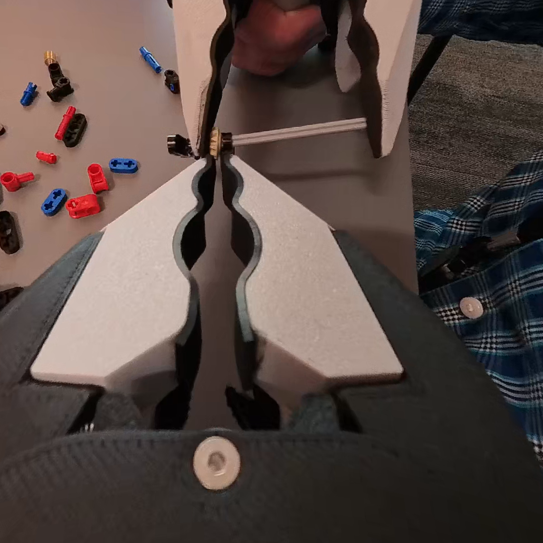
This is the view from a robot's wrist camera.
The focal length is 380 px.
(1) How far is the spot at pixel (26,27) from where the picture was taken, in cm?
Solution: 22.6 centimeters, roughly.
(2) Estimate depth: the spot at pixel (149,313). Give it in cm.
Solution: Roughly 7.4 centimeters from the viewpoint.
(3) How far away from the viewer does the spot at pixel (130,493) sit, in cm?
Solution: About 5.1 centimeters from the camera.
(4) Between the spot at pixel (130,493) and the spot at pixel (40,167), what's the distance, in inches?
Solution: Around 7.7 inches, point to point.
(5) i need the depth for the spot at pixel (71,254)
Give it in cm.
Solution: About 8.3 centimeters from the camera.
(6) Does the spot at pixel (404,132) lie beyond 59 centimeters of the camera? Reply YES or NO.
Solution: NO
